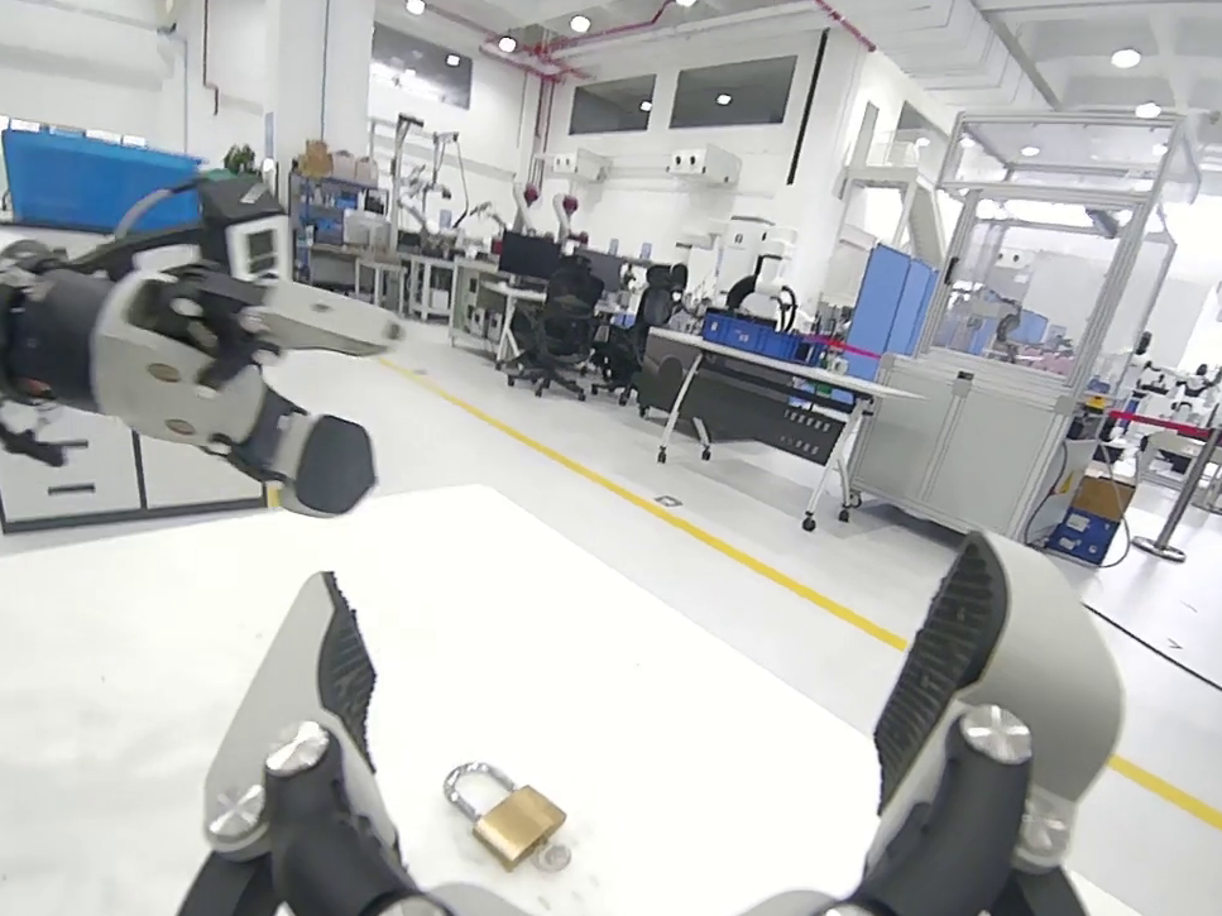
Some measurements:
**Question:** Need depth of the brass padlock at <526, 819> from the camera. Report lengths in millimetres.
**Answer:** 354 millimetres

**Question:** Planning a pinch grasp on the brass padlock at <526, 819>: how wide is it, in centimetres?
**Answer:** 3.7 centimetres

